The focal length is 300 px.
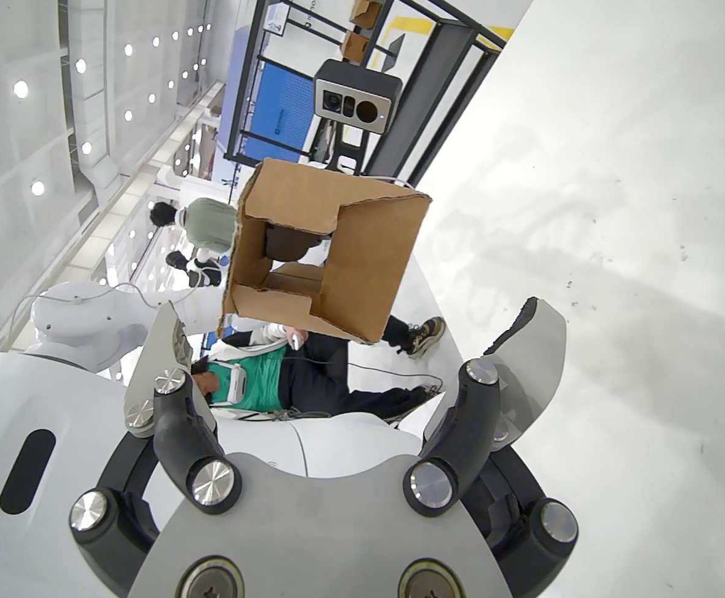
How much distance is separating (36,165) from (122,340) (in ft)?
14.177

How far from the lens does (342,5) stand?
3193mm

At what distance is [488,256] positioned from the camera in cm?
41.8

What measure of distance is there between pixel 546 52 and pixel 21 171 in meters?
4.635

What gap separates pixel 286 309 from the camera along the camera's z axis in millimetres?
150

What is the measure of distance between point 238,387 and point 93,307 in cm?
82.4

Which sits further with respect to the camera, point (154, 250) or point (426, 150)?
point (154, 250)

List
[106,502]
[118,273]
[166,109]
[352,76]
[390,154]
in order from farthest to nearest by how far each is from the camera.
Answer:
1. [166,109]
2. [118,273]
3. [390,154]
4. [352,76]
5. [106,502]

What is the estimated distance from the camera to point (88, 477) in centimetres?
23.4

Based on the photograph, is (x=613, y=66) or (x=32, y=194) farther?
(x=32, y=194)

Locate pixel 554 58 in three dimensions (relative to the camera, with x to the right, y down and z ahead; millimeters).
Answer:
(243, -303, 357)

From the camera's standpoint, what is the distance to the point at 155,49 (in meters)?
3.840

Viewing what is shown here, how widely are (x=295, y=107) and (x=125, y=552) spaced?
4.410 m

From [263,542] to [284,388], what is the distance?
1.244m

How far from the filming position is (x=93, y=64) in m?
2.961

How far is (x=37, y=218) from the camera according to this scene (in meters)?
2.941

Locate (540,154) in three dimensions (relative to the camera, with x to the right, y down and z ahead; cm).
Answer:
(21.7, -17.7, 36.4)

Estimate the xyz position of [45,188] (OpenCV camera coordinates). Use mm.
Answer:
(-3757, -1302, 2929)

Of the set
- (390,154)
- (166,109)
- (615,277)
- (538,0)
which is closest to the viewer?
(615,277)

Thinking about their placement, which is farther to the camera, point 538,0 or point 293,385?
point 293,385

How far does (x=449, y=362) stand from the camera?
4.493 ft

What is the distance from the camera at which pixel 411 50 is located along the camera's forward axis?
2.257 metres

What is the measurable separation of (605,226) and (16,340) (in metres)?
4.919
